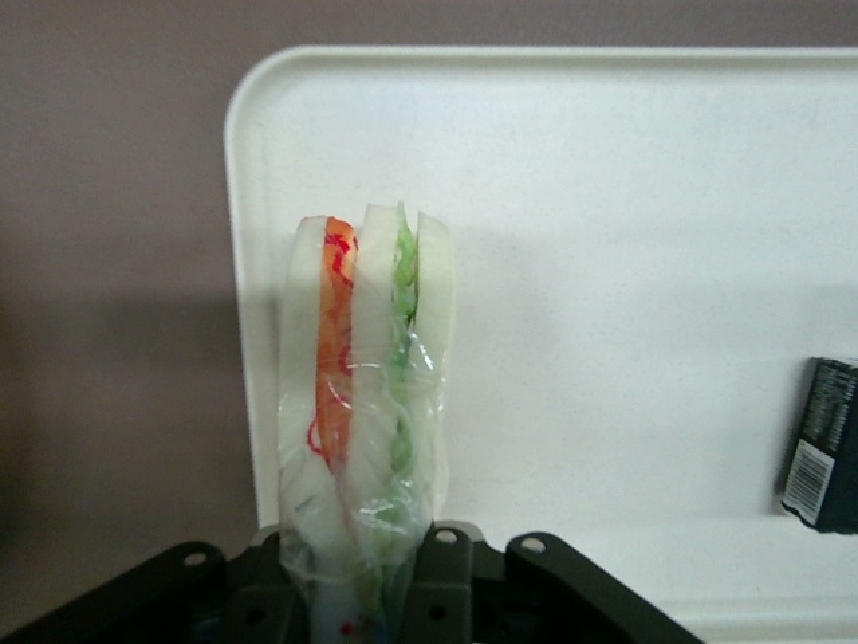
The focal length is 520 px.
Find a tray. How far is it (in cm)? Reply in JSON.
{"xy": [632, 243], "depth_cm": 22.0}
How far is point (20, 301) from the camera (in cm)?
21.9
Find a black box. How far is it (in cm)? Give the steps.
Pixel: (822, 446)
Edges: (819, 358), (819, 531)
Size in the image = 531 - 358 = 173 px
Actual size ≈ 7.5 cm
Depth = focal length × actual size / size in the image = 520 × 7.5 / 173 = 22.5 cm
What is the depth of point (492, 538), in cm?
24.9
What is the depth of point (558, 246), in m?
0.22
